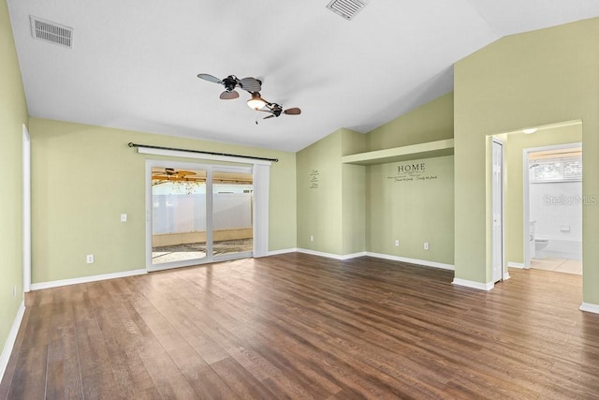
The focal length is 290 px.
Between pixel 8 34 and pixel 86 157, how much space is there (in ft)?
8.24

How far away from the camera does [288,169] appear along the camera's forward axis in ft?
24.9

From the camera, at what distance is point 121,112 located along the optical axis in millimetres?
4672

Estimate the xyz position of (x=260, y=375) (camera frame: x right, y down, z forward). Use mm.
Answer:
(-294, 1323, 2209)

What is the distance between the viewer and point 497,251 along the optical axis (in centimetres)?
459

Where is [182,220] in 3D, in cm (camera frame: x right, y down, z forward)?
(-238, 42, 596)

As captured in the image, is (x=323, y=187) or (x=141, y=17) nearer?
(x=141, y=17)

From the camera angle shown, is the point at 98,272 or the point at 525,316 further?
the point at 98,272

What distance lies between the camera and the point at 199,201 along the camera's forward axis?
6.16 metres

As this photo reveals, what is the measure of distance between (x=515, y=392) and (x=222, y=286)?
146 inches

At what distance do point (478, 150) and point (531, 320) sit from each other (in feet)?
7.70

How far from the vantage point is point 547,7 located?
3385mm

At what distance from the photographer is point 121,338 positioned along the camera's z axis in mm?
2820

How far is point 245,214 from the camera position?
7000mm

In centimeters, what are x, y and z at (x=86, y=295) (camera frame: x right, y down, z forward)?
(-301, 135, 413)

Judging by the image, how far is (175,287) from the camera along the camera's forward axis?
4504 mm

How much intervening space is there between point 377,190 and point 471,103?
287 cm

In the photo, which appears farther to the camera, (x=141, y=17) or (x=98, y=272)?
(x=98, y=272)

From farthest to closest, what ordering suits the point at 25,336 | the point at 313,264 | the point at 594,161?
the point at 313,264 → the point at 594,161 → the point at 25,336

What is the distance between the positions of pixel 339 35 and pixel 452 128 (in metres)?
3.10

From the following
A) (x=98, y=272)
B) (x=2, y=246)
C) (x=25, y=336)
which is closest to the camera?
(x=2, y=246)

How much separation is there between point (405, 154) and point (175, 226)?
4686mm

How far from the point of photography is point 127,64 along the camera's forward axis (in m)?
3.58
